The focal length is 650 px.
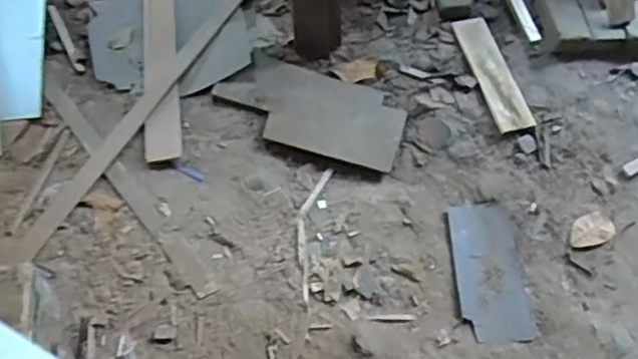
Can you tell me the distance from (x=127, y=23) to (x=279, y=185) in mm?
718

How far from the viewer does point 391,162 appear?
1.786 metres

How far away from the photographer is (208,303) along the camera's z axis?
5.051 feet

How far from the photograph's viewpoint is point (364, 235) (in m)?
1.676

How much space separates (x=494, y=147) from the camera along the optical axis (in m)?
1.816

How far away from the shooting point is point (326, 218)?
5.550 feet

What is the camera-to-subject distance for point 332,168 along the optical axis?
5.776ft

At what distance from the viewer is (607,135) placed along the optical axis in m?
1.855

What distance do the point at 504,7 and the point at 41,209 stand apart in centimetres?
144.6

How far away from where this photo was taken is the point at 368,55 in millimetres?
1919

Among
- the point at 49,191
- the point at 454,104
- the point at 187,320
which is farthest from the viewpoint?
the point at 454,104

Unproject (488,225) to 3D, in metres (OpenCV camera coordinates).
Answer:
(0.444, 0.120, 1.712)

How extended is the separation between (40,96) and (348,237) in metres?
0.946

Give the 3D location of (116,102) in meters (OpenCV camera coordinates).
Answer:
(-0.556, -0.211, 1.790)

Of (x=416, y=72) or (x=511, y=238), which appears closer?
(x=511, y=238)

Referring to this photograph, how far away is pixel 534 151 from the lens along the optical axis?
5.884ft

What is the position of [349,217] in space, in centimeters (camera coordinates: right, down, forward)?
(8.0, 9.8, 169.4)

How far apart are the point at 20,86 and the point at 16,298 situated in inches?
48.69

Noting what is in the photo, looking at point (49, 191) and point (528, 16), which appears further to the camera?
point (528, 16)

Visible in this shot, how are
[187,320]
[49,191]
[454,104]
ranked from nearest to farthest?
[187,320] → [49,191] → [454,104]

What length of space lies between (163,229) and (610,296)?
3.669 ft

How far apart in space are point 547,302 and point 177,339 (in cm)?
89.0

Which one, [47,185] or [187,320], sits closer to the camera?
[187,320]
